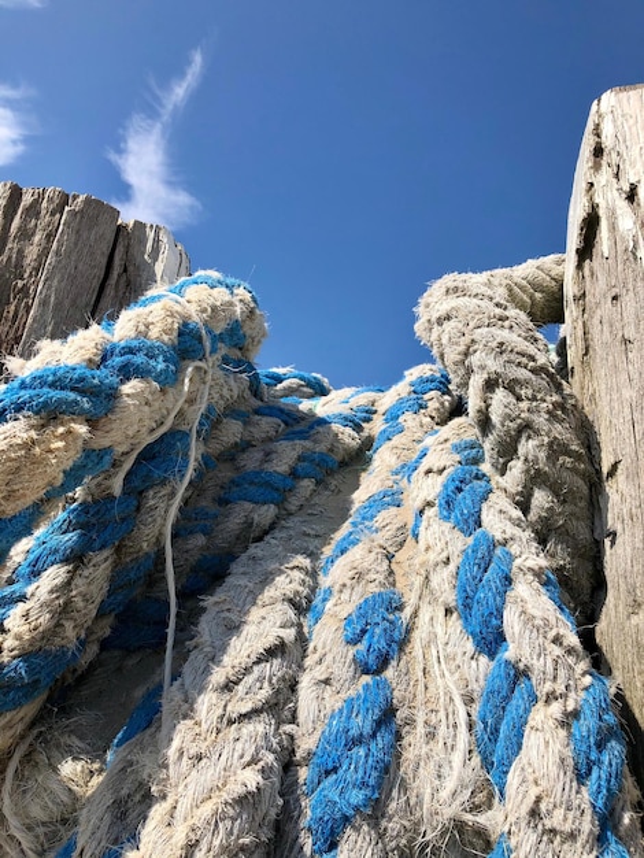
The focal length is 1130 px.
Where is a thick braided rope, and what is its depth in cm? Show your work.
Position in the image: (226, 706)
Opposite edges: (165, 854), (354, 426)
Size in the image = √((354 − 165)² + (854 − 426)²) = 468 px
Actual size ≈ 32.0 cm
Distance = focal length × actual size ÷ size in the image = 1130 × 32.0 ÷ 468 = 77.3 cm
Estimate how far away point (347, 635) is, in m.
0.84
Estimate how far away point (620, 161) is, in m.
0.89
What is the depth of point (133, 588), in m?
0.93
